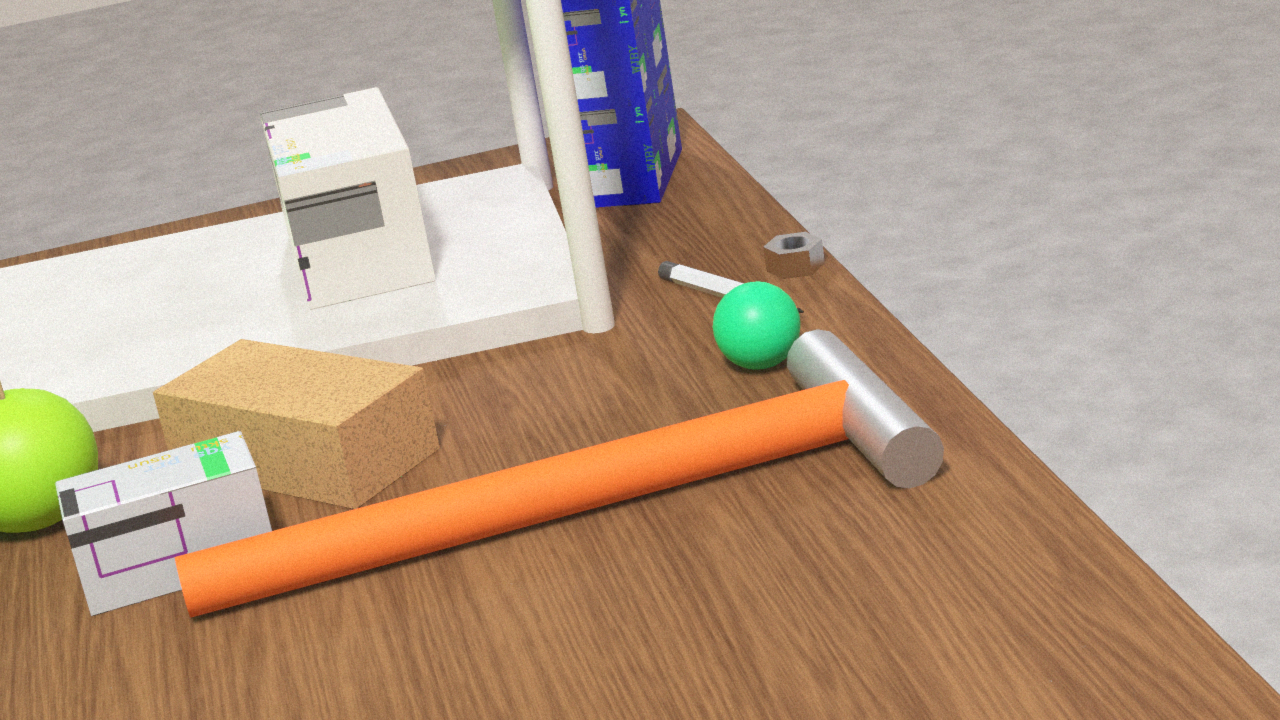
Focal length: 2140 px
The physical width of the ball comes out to 0.039 m.
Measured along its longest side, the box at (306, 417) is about 0.129 m.
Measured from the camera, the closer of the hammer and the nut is the hammer.
